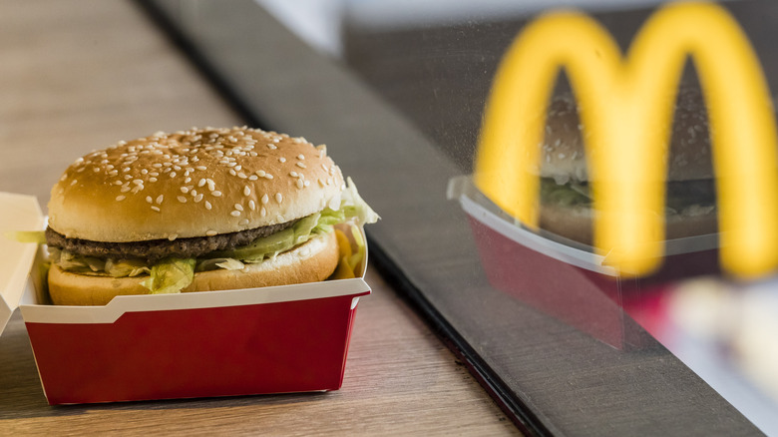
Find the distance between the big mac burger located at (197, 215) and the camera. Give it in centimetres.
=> Its depth is about 41.0 cm.
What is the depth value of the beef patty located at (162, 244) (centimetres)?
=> About 41.7 cm from the camera.
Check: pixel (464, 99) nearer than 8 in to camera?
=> No.
